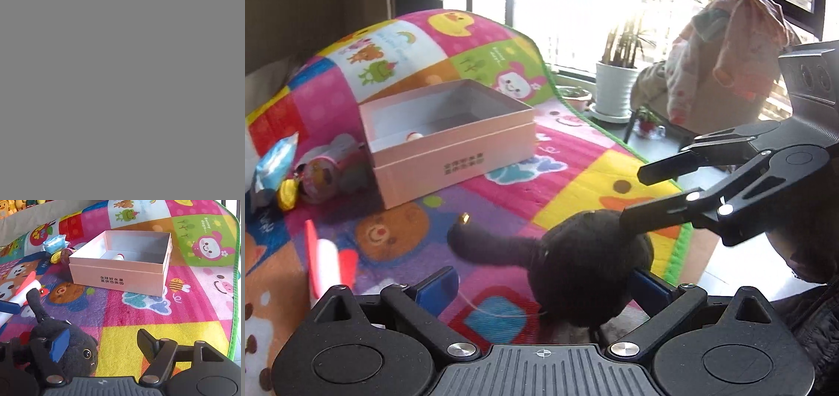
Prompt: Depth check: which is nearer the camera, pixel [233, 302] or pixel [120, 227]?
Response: Pixel [233, 302].

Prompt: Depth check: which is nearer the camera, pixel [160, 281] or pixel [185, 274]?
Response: Pixel [160, 281].

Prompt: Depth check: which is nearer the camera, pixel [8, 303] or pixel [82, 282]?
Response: Pixel [8, 303].

